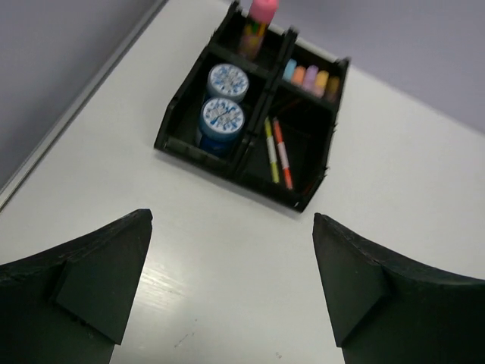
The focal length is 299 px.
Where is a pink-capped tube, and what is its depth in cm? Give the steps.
Location: (261, 14)
Opposite edges: (246, 22), (266, 31)
Apparent size = sqrt((266 - 246)**2 + (31 - 22)**2) = 22 px
Real size ~ 3.6 cm
Depth = focal length * real size / apparent size = 299 * 3.6 / 22 = 48.9 cm
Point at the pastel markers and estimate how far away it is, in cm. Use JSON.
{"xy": [310, 78], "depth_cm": 59.5}
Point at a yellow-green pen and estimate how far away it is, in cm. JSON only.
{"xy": [270, 151], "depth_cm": 50.3}
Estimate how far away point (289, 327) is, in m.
0.404
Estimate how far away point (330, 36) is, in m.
0.643
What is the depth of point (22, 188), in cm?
37.5
